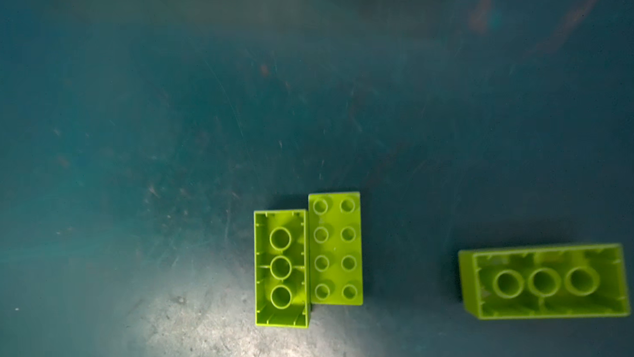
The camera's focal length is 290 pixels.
Prompt: Numbering them 1 and 2 from the left in this photo, which gets number 1, the green brick at (281, 228) or the green lego at (559, 282)?
1. the green lego
2. the green brick
Response: 2. the green brick

Prompt: Which side of the green brick at (281, 228) would I tap, left or right as seen in the image, to move it farther from the green lego at (559, 282)?
1. left
2. right
Response: 2. right

